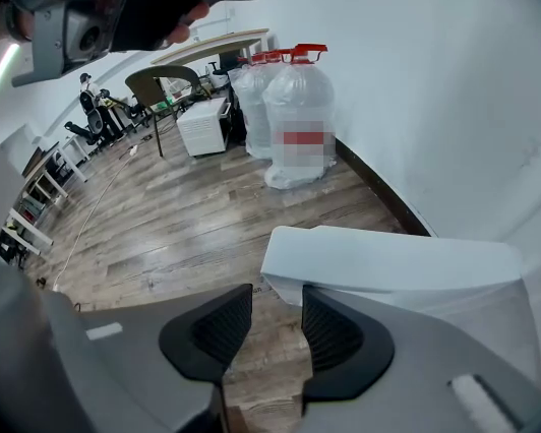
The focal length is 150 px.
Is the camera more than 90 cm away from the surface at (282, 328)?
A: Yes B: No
B: No
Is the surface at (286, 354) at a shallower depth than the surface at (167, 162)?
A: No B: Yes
B: Yes
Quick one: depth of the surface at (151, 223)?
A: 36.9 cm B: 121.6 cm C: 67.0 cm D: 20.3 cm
C: 67.0 cm
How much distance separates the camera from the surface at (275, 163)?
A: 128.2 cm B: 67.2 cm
B: 67.2 cm
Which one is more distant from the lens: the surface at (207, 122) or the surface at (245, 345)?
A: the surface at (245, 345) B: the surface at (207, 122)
B: the surface at (207, 122)
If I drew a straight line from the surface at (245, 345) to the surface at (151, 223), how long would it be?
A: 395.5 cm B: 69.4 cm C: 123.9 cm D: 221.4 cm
B: 69.4 cm
